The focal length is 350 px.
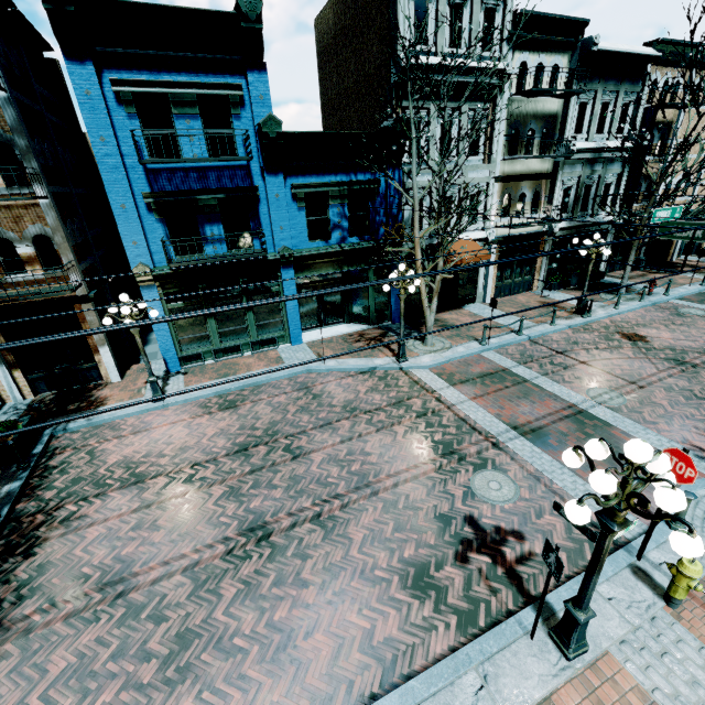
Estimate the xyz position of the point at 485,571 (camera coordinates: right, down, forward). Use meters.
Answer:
(2.38, 3.92, 6.32)

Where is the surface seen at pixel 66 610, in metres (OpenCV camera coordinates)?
(-4.96, 4.48, 6.11)

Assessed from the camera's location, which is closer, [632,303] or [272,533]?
[272,533]

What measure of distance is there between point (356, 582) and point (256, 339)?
10.5 metres

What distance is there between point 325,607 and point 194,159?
12.0 m

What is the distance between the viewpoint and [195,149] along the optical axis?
1175 cm

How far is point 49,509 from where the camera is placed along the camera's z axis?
816 centimetres

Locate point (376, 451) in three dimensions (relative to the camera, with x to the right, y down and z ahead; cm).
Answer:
(63, 260, 931)

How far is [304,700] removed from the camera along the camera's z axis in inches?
192

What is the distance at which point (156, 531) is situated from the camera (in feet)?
24.5

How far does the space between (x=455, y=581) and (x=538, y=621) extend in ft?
4.79

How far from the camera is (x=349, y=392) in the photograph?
12.0 m

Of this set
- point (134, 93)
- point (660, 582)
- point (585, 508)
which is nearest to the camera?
point (585, 508)

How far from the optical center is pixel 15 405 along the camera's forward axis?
12195 millimetres

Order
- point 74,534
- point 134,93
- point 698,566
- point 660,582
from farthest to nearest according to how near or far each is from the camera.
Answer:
point 134,93 > point 74,534 > point 660,582 > point 698,566

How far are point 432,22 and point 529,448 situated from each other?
15.7 meters

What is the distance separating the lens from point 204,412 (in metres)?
11.4

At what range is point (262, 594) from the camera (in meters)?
6.18

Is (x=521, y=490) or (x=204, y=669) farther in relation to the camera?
(x=521, y=490)

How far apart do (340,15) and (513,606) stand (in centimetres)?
2251

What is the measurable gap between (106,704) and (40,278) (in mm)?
11836

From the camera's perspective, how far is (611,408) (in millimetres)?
10406

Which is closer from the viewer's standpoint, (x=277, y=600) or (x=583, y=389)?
(x=277, y=600)
